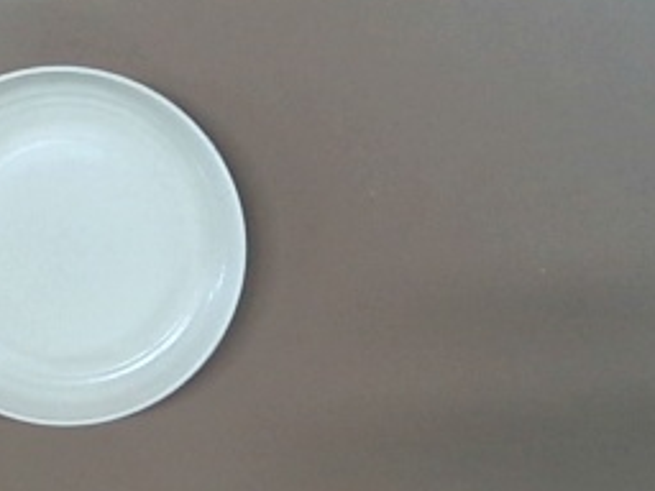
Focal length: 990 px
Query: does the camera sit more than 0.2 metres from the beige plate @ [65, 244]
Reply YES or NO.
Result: YES
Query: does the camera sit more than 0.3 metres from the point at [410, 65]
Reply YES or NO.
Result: YES
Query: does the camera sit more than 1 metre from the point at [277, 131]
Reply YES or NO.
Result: NO
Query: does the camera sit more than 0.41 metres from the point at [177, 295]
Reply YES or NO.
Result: YES
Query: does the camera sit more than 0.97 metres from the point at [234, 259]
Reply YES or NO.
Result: NO
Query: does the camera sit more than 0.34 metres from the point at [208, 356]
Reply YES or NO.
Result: YES
